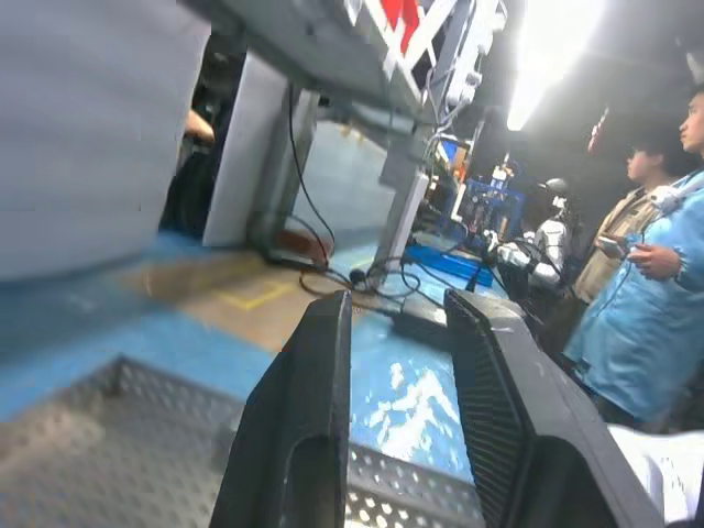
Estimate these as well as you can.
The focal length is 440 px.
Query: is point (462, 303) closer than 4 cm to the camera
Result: Nope.
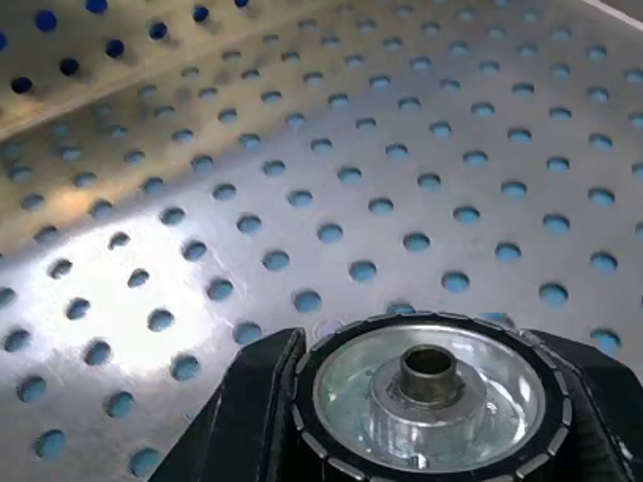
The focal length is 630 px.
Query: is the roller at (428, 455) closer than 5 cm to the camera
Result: Nope.
